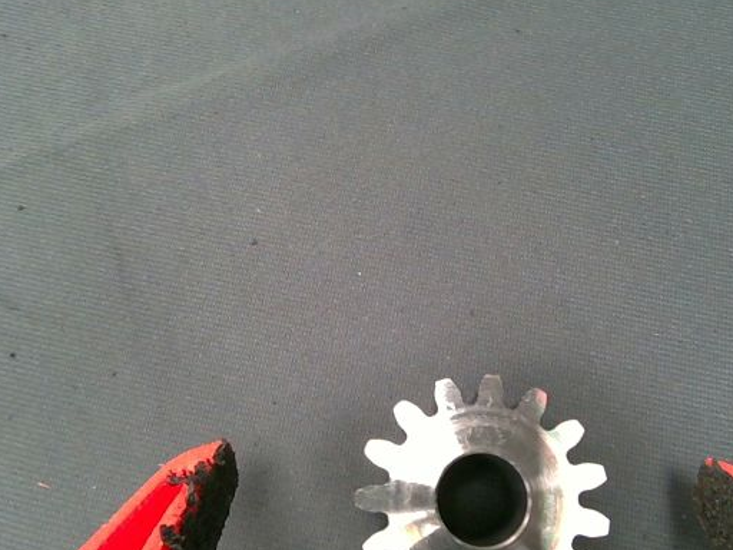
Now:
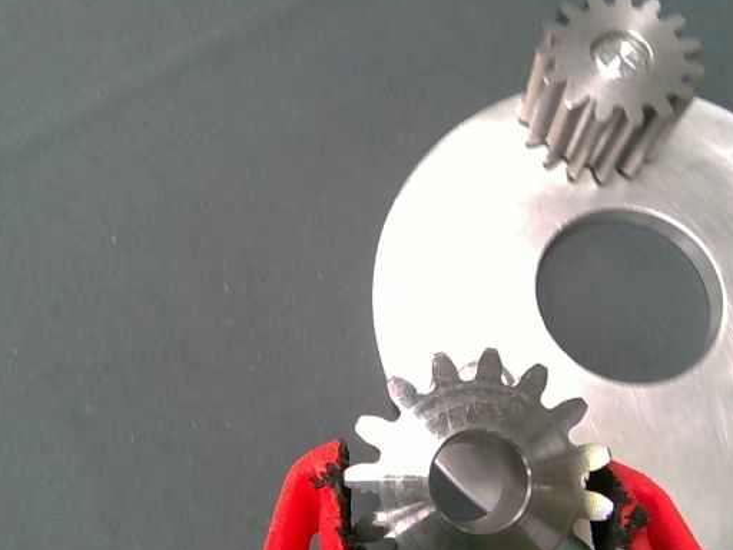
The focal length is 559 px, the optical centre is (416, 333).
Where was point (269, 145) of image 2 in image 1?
[665, 81]
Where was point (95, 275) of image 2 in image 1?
[456, 201]
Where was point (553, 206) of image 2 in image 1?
out of view
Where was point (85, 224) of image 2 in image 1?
[444, 138]
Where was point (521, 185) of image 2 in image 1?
out of view
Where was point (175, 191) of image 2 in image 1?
[552, 117]
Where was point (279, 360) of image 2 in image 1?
[679, 341]
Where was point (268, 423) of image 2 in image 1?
[665, 414]
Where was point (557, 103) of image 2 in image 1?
out of view
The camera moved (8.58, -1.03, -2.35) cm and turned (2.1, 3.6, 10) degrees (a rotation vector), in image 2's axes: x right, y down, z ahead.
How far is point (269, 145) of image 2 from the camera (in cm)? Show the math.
Same point in image 1: (665, 81)
Lens distortion: small
Corrected for the turn = (665, 81) rotated by (-2.1, -3.6, -10) degrees = (577, 76)
Parallax in x = 577 - 269 = 308 px
Pixels from centre = 577 - 416 = 161 px
Depth = (focal length · move right - pixels from centre · move ahead) / parallax = (559 · 8.58 - 161 · (-2.35)) / 308 = (4796.22 - (-378.35)) / 308 = 5174.57 / 308 = 16.8 cm
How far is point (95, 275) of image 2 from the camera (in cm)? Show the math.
Same point in image 1: (456, 201)
Lens distortion: small
Corrected for the turn = (456, 201) rotated by (-2.1, -3.6, -10) degrees = (399, 221)
Parallax in x = 399 - 95 = 304 px
Pixels from centre = 399 - 416 = -17 px
Depth = (focal length · move right - pixels from centre · move ahead) / parallax = (559 · 8.58 - (-17) · (-2.35)) / 304 = (4796.22 - 39.95) / 304 = 4756.27 / 304 = 15.6 cm
